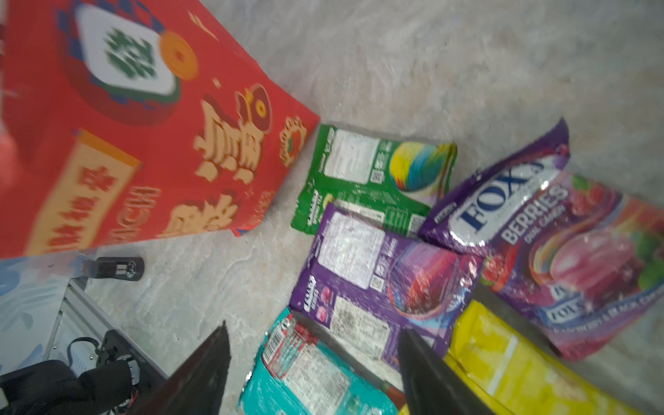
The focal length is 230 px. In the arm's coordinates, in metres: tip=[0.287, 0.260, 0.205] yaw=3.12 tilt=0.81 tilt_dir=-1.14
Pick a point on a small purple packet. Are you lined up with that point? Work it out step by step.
Small purple packet: pixel (379, 283)
Spot straight below the gripper: (376, 298)
Gap right in the picture ≈ 0.004 m
Gap up in the picture ≈ 0.014 m
Picture right, in the arm's axes = (cos(yaw), sin(yaw)) = (cos(3.12), sin(3.12)) = (-1.000, 0.022)
Picture up, in the arm's axes = (-sin(yaw), cos(yaw)) = (-0.022, -1.000)
Move = gap right · picture right + gap up · picture up = 0.004 · (-1.000, 0.022) + 0.014 · (-0.022, -1.000) = (-0.004, -0.014) m
New position = tip + move = (0.287, 0.260) + (-0.004, -0.014) = (0.283, 0.246) m
Distance to move = √((-0.004)² + (-0.014)²) = 0.015 m
Lined up (within 0.02 m)? 0.015 < 0.02, so yes
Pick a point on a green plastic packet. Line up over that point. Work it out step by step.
Green plastic packet: pixel (384, 179)
Spot straight below the gripper: (376, 298)
Gap right in the picture ≈ 0.016 m
Gap up in the picture ≈ 0.112 m
Picture right, in the arm's axes = (cos(yaw), sin(yaw)) = (cos(3.12), sin(3.12)) = (-1.000, 0.022)
Picture up, in the arm's axes = (-sin(yaw), cos(yaw)) = (-0.022, -1.000)
Move = gap right · picture right + gap up · picture up = 0.016 · (-1.000, 0.022) + 0.112 · (-0.022, -1.000) = (-0.018, -0.112) m
New position = tip + move = (0.287, 0.260) + (-0.018, -0.112) = (0.269, 0.148) m
Distance to move = √((-0.018)² + (-0.112)²) = 0.113 m
Lined up already (within 0.02 m)? 0.113 ≥ 0.02, so no
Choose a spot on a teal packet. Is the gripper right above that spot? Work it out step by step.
Teal packet: pixel (303, 381)
Spot straight below the gripper: (376, 298)
Gap right in the picture ≈ -0.084 m
Gap up in the picture ≈ -0.082 m
Picture right, in the arm's axes = (cos(yaw), sin(yaw)) = (cos(3.12), sin(3.12)) = (-1.000, 0.022)
Picture up, in the arm's axes = (-sin(yaw), cos(yaw)) = (-0.022, -1.000)
Move = gap right · picture right + gap up · picture up = -0.084 · (-1.000, 0.022) + (-0.082) · (-0.022, -1.000) = (0.086, 0.080) m
New position = tip + move = (0.287, 0.260) + (0.086, 0.080) = (0.373, 0.340) m
Distance to move = √(0.086² + 0.080²) = 0.117 m
Lined up (within 0.02 m)? 0.117 ≥ 0.02, so no
